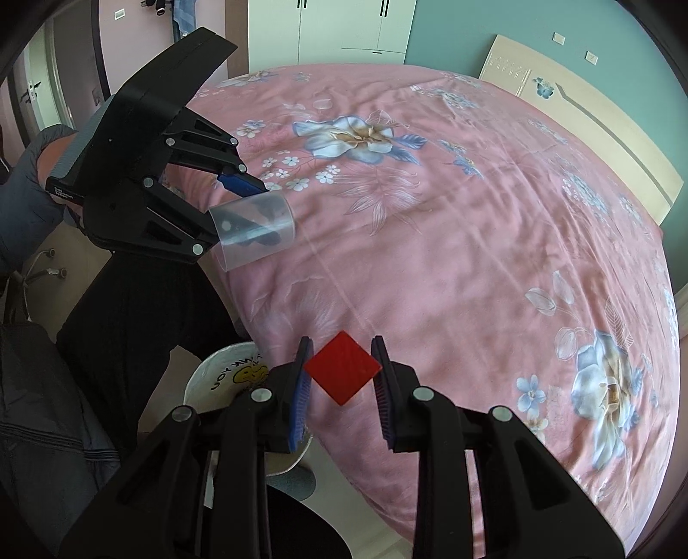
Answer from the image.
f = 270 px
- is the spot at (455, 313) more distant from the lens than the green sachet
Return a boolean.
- I don't see the green sachet anywhere in the frame.
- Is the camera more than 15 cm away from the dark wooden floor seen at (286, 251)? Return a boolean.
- No dark wooden floor in view, so I can't say.
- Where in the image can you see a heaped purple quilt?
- I can't see the heaped purple quilt here.
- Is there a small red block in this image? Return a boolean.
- true
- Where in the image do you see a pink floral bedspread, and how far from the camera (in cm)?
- (473, 224), 33.3 cm
